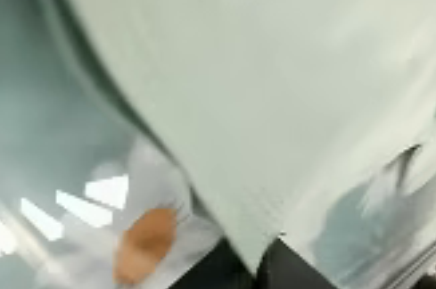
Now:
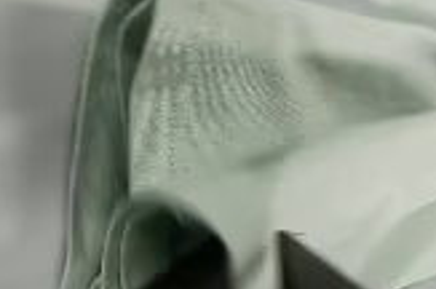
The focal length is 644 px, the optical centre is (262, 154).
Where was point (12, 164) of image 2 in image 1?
out of view
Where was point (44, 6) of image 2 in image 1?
out of view
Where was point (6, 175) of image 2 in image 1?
out of view
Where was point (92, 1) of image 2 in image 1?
out of view
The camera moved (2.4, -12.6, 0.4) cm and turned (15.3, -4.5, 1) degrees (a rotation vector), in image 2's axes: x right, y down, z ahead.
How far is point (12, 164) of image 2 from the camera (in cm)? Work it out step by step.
In image 1: out of view, so can't triangulate
Depth ≈ 16.9 cm
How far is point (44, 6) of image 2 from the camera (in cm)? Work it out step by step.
In image 1: out of view, so can't triangulate
Depth ≈ 16.9 cm
